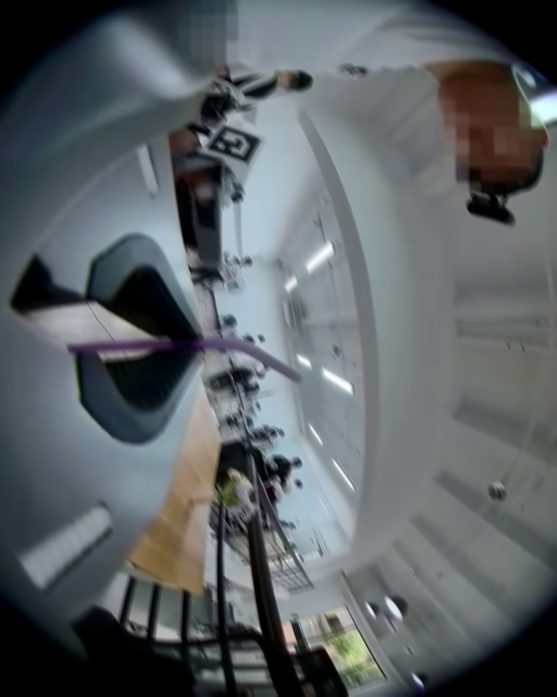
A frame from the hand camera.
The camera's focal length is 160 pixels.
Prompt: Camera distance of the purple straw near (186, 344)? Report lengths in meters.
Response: 0.10

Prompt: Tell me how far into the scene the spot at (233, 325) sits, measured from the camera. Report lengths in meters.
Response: 5.68

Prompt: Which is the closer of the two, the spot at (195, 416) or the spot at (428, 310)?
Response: spot at (195, 416)

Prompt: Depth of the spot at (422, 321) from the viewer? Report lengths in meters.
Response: 1.25

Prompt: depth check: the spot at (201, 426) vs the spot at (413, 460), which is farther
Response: spot at (413, 460)

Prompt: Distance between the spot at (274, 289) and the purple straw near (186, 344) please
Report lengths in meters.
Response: 5.93

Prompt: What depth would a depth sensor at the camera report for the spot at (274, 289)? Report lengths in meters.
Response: 5.63

